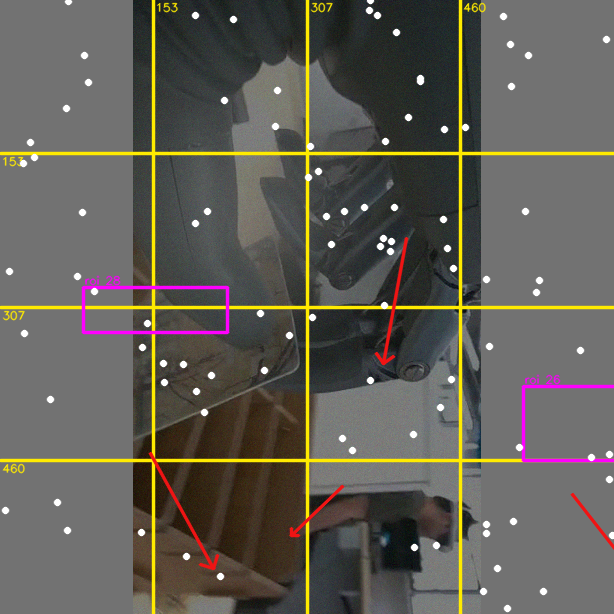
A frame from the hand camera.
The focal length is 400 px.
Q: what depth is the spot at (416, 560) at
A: 204.3cm from the camera.
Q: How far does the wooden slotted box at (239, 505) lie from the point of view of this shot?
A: Depth: 19.5cm.
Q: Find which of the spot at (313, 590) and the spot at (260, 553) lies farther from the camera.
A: The spot at (313, 590) is farther.
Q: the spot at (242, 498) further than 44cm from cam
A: no
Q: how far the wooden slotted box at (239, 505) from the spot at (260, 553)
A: About 2.7cm.
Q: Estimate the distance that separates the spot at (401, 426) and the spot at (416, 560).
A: Estimated: 210.6cm.
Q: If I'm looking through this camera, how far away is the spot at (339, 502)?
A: Its depth is about 160.0cm.
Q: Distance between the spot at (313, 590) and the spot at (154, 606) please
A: 211.1cm
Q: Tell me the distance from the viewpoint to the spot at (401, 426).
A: It's 42.8cm away.
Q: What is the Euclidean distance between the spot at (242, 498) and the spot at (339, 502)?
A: approx 158.4cm
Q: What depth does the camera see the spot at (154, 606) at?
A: Roughly 28.7cm from the viewpoint.
